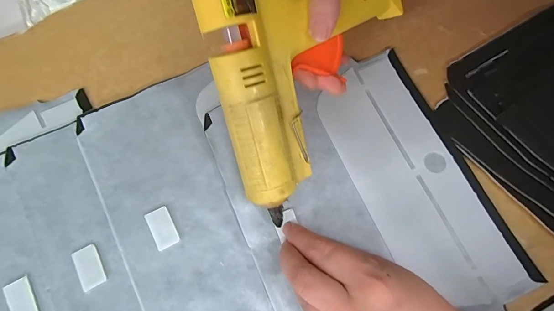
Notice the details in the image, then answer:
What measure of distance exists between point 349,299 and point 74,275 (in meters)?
0.218

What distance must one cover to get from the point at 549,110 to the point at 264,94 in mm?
249

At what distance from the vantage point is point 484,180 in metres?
0.298

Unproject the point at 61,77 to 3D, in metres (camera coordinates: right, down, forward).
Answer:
(-0.208, -0.076, 0.330)

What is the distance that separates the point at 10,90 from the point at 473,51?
0.443 m

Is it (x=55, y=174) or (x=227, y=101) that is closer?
(x=227, y=101)

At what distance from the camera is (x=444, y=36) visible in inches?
13.56

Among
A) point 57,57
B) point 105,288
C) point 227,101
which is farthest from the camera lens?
point 57,57

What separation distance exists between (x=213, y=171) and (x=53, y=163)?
13.9cm

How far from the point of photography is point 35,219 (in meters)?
0.287

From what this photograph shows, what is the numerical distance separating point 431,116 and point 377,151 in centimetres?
6.1

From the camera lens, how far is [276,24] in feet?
0.732

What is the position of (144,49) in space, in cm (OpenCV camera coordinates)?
(-13.1, -10.5, 33.8)

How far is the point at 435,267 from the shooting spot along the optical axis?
0.278 metres

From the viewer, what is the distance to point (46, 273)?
0.274 m

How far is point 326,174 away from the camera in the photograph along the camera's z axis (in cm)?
30.0

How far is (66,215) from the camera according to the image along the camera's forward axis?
288 mm

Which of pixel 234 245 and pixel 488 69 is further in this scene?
pixel 488 69

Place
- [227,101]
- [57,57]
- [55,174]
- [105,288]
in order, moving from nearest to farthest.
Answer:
[227,101]
[105,288]
[55,174]
[57,57]

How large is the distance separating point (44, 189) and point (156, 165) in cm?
9.5

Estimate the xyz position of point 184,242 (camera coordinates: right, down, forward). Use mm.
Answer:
(-75, 71, 279)

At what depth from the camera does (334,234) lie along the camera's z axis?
0.285 meters

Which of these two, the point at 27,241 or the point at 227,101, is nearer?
the point at 227,101
